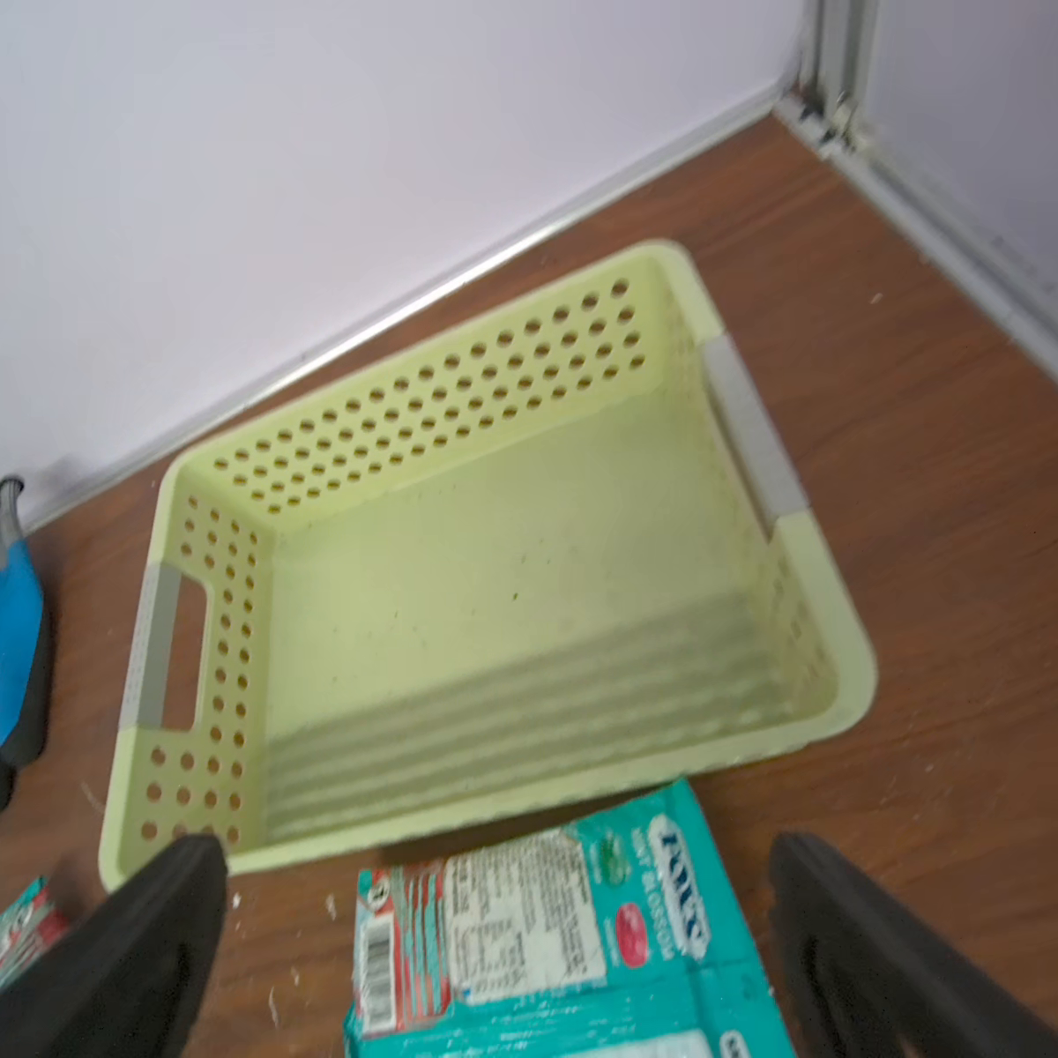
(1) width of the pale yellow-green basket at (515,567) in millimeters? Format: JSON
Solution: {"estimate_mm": 311}
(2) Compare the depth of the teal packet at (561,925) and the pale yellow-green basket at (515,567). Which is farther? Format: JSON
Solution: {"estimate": "pale yellow-green basket"}
